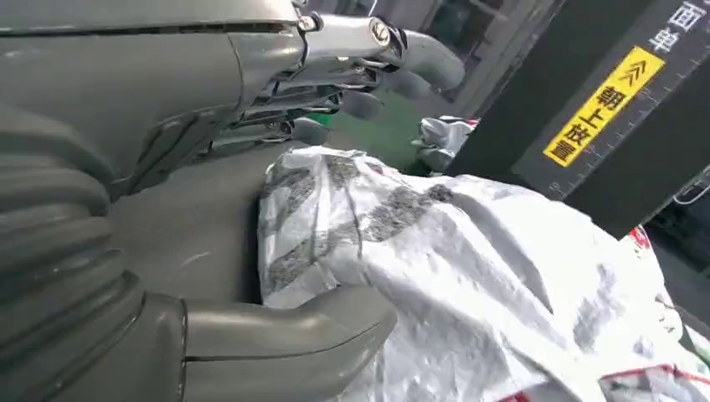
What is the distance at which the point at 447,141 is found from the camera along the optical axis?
344 millimetres

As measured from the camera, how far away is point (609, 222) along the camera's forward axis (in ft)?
0.746

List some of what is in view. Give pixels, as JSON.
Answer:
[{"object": "parcel", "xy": [468, 277]}]
